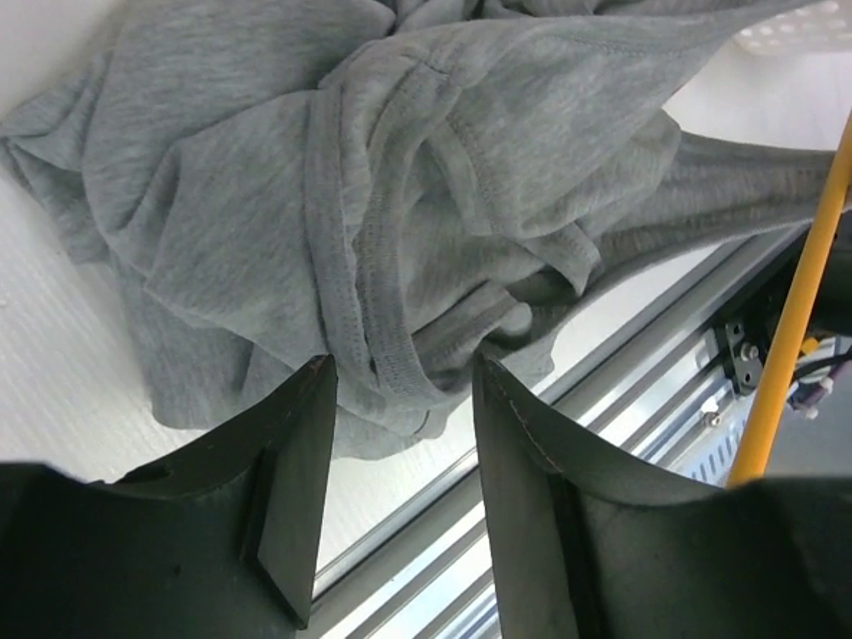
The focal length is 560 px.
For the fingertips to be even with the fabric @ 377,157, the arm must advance 4.9 cm.
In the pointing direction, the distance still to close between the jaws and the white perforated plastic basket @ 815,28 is 19.0 cm.
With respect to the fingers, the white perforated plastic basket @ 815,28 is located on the right.
